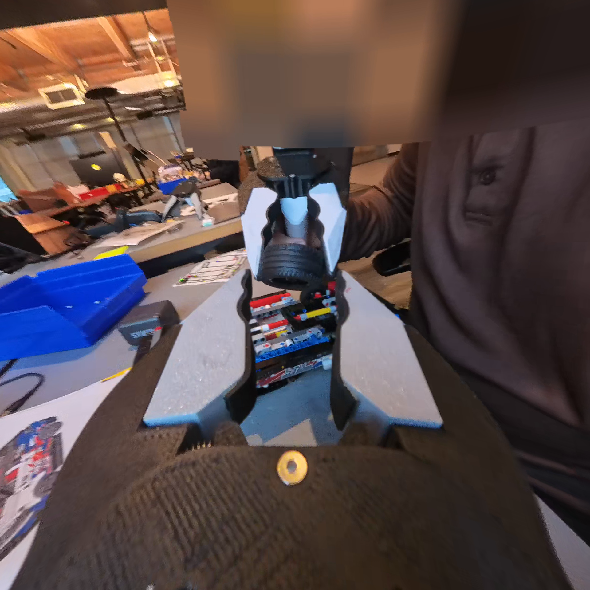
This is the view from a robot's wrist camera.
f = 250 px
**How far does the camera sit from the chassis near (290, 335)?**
About 267 mm

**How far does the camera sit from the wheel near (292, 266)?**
About 154 mm

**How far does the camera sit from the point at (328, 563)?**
About 39 mm

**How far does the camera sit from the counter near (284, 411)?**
About 262 mm

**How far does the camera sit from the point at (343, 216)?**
About 196 mm

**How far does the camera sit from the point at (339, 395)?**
About 73 mm

